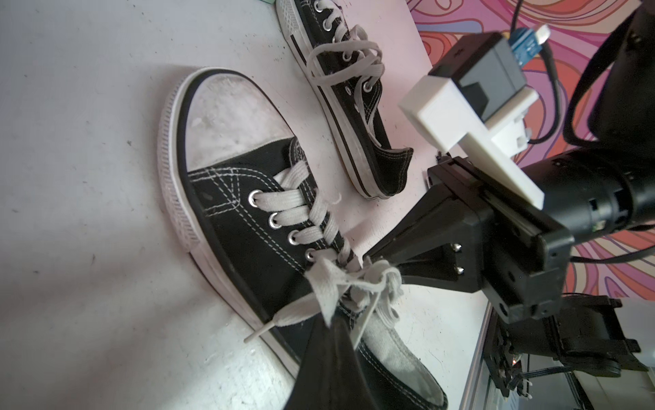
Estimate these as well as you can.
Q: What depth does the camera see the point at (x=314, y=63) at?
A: 21.2cm
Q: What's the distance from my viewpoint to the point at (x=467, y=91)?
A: 11.3cm
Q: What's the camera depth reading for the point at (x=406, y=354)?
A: 14.9cm
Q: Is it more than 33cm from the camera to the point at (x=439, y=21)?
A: yes
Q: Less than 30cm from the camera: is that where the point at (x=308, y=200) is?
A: yes
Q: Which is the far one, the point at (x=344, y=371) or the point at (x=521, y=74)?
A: the point at (x=521, y=74)
